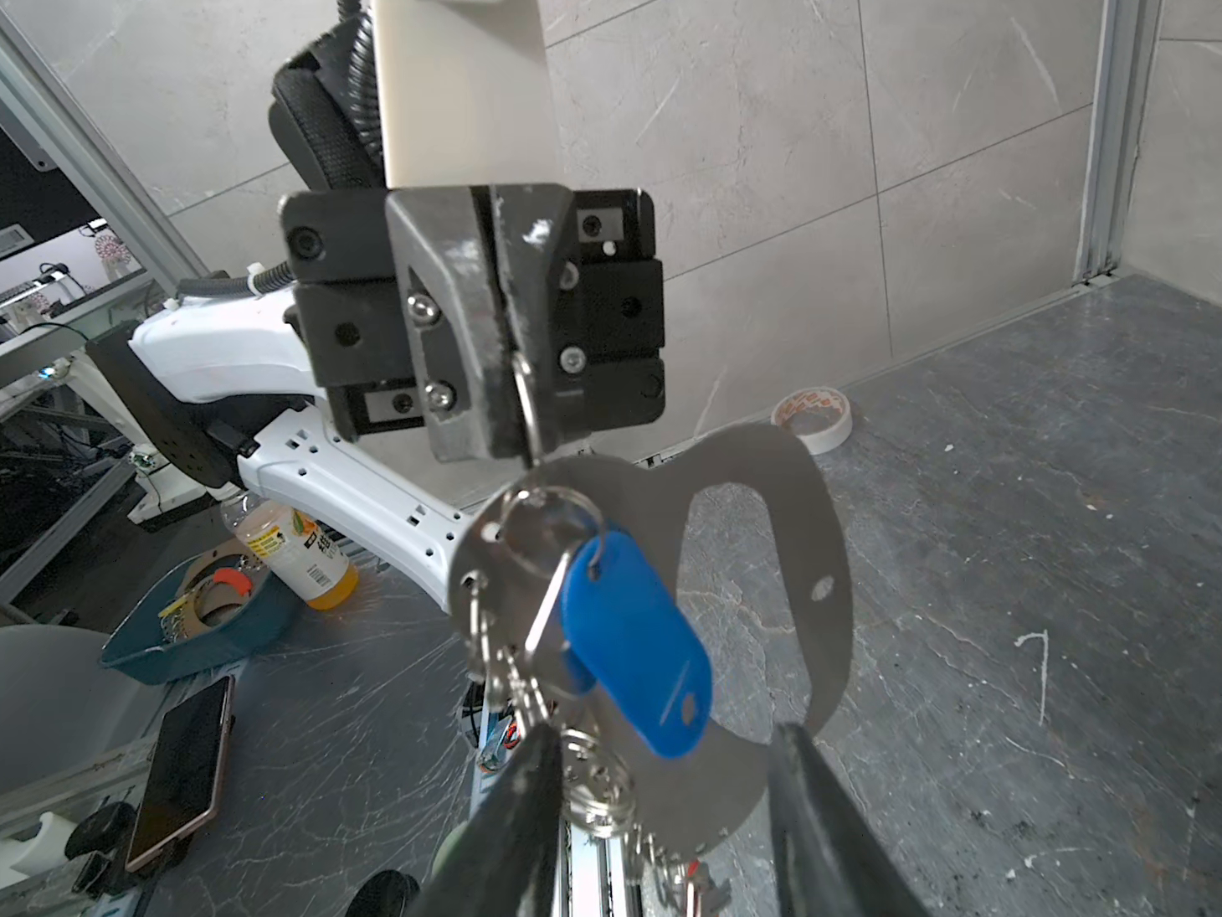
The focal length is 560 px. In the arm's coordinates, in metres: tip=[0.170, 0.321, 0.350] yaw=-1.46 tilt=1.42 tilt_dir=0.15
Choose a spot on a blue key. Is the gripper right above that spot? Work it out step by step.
Blue key: at (631, 639)
Spot straight below the gripper: (658, 747)
Error right in the picture ≈ 0.000 m
Error up in the picture ≈ 0.008 m
Picture right, in the arm's axes = (cos(yaw), sin(yaw)) = (cos(-1.46), sin(-1.46)) = (0.111, -0.994)
Picture up, in the arm's axes = (-sin(yaw), cos(yaw)) = (0.994, 0.111)
Move = error right · picture right + error up · picture up = 0.000 · (0.111, -0.994) + 0.008 · (0.994, 0.111) = (0.008, 0.001) m
Goal = tip + move = (0.170, 0.321) + (0.008, 0.001) = (0.178, 0.322) m
Length of the move = √(0.008² + 0.001²) = 0.008 m
Lined up (within 0.02 m)? 0.008 < 0.02, so yes
